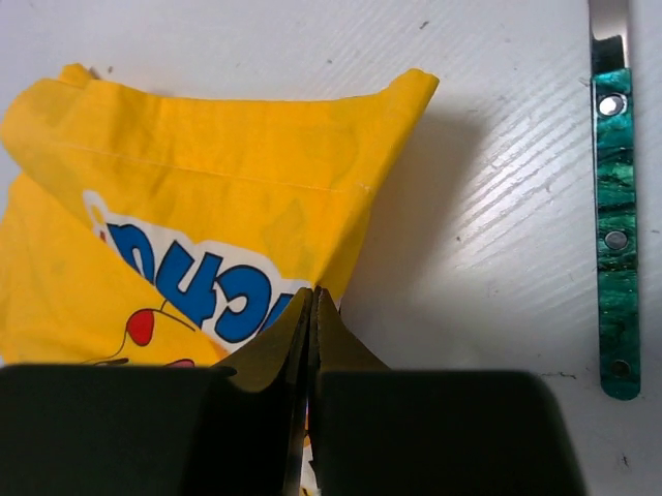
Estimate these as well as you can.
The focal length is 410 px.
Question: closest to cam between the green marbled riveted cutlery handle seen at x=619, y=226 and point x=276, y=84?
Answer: The green marbled riveted cutlery handle seen at x=619, y=226.

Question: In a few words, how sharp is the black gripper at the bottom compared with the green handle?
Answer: Softer and blurrier than the handle

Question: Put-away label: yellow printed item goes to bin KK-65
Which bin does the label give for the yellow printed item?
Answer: The label says it goes to bin KK-65.

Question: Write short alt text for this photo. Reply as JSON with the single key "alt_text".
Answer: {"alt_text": "A dark gripper over a yellow cloth or bag with blue lettering, beside a utensil with a green marbled handle on a pale surface."}

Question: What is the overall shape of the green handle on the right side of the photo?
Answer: It is a long, narrow, straight strip with a rounded end.

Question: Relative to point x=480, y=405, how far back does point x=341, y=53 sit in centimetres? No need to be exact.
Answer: Roughly 17 cm.

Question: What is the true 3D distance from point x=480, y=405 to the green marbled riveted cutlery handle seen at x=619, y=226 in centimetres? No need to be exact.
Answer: Roughly 14 cm.

